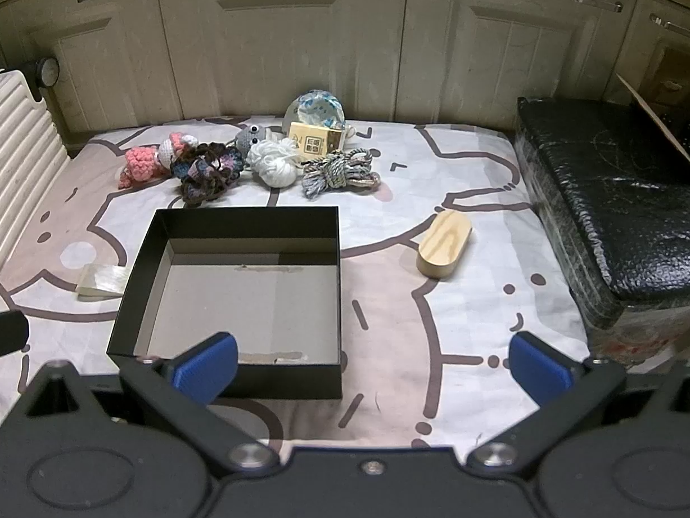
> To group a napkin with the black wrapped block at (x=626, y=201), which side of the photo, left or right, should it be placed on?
right
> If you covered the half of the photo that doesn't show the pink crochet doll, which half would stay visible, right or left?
left
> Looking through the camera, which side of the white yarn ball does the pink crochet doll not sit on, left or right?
right
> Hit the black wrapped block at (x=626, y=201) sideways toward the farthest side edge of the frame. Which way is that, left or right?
left
